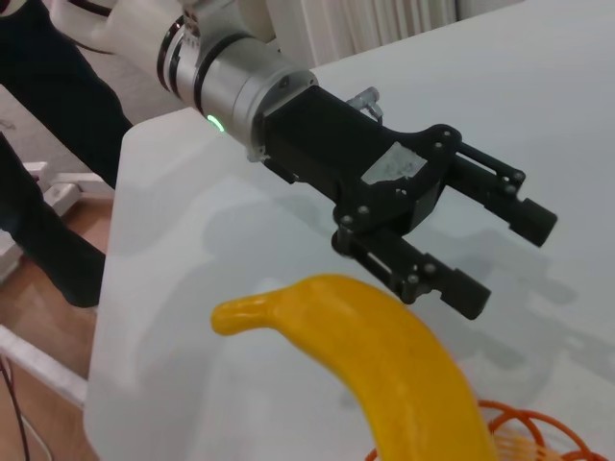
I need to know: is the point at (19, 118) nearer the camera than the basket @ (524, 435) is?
No
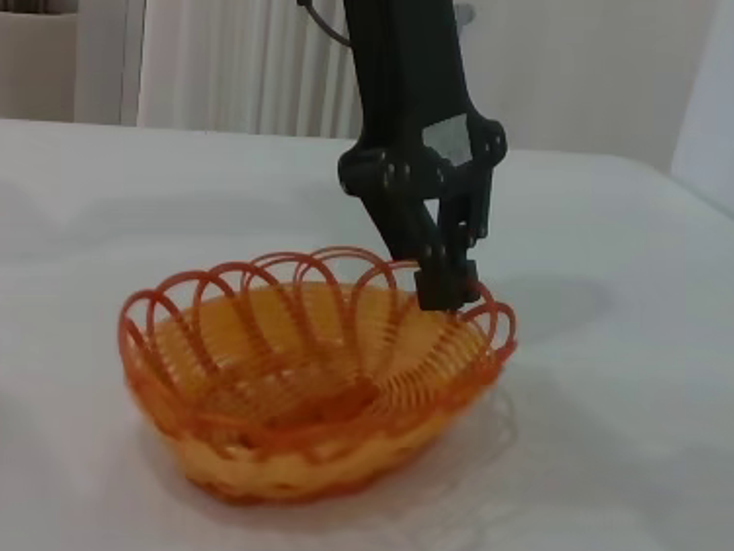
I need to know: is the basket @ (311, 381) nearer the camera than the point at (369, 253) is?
Yes
